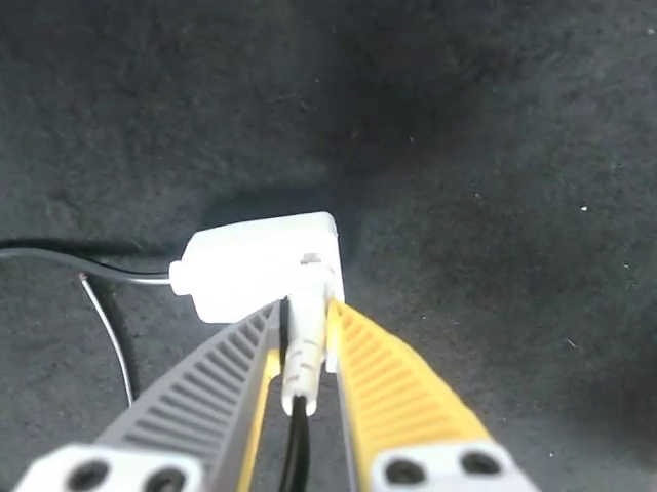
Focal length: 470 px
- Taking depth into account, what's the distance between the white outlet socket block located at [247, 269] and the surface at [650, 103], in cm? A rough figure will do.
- approx 13 centimetres
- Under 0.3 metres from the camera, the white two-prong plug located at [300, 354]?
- yes
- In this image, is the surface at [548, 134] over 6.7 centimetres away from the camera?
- yes
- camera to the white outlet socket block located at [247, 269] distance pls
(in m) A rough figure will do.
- Its depth is about 0.15 metres.
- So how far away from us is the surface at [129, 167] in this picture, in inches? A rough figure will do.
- Roughly 6 inches from the viewpoint.
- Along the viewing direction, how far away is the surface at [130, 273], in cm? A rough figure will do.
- Its depth is about 17 centimetres.
